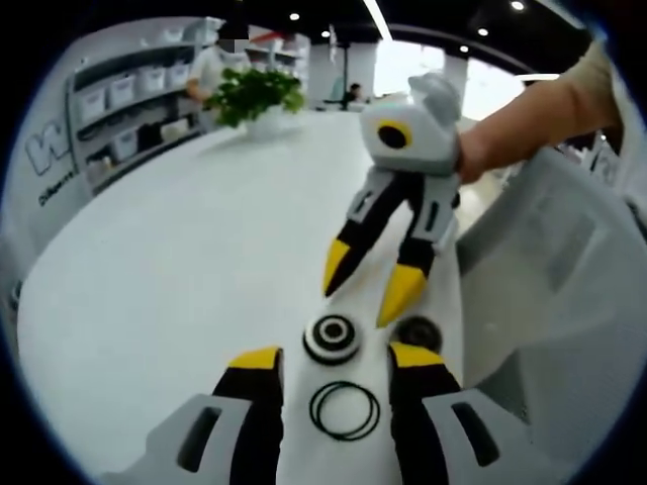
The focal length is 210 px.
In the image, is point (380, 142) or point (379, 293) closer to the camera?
point (380, 142)

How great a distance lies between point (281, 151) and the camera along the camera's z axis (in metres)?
0.559

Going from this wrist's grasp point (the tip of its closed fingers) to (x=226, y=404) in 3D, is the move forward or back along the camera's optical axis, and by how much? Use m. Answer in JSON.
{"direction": "back", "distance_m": 0.061}

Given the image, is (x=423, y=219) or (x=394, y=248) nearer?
(x=423, y=219)

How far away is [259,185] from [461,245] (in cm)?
36.1

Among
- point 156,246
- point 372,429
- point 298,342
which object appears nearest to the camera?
point 372,429

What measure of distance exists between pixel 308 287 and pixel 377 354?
0.091m

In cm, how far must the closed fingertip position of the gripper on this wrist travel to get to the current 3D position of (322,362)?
4.1

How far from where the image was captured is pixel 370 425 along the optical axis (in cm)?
11.2

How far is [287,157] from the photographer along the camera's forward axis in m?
0.516

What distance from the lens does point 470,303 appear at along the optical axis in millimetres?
222

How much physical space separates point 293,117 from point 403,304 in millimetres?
1362

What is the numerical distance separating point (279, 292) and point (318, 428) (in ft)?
0.423

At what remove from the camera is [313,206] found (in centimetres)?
32.0

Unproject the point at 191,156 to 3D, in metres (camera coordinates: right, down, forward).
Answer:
(-0.512, -0.345, 0.622)

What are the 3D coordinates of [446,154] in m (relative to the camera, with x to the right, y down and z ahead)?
(0.085, -0.070, 0.130)

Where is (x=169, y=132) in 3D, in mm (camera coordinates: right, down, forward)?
(-1595, -1157, 1457)

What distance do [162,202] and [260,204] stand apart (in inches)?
10.01

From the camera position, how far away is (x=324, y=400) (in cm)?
12.7

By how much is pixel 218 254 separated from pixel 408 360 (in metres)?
0.235

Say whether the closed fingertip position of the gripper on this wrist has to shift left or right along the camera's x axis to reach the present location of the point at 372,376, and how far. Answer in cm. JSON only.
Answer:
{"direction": "right", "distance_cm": 2.9}

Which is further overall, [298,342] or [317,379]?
[298,342]

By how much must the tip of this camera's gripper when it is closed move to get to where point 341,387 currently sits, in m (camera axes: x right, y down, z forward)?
(0.005, 0.042, 0.019)

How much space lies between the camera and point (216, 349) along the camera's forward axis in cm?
15.1

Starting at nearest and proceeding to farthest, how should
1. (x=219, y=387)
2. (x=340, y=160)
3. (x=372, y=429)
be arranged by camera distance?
1. (x=219, y=387)
2. (x=372, y=429)
3. (x=340, y=160)

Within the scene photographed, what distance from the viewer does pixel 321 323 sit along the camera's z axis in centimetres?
15.5

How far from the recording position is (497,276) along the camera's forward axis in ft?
0.658
